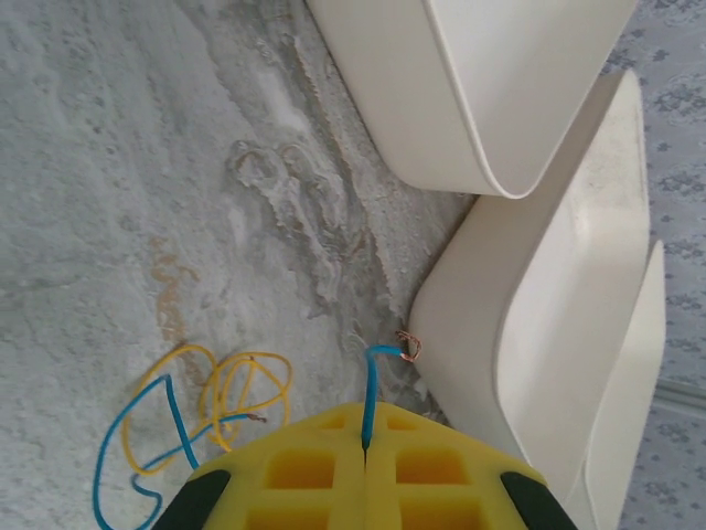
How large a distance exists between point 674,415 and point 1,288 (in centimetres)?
102.7

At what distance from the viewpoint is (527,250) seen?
271 millimetres

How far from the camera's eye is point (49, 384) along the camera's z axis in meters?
0.154

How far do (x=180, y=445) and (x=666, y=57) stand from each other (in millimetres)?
579

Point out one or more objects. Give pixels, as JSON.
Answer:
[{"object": "blue cable", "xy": [371, 381]}]

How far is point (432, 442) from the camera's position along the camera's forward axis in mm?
72

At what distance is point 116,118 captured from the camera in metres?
0.161

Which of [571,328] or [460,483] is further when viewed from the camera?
[571,328]

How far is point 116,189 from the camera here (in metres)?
0.164

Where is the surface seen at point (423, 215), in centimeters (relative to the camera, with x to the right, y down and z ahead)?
(4.6, -3.5, 30.9)

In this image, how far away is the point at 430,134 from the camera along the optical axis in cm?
21.8

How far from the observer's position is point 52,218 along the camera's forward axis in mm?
150

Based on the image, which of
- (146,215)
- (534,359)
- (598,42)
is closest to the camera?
(146,215)

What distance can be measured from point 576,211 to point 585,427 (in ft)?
0.856

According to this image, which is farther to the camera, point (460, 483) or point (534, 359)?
point (534, 359)

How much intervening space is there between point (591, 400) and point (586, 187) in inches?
9.79

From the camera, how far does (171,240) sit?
18.1 cm

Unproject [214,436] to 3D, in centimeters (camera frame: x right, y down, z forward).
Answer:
(-6.9, 8.2, 20.5)
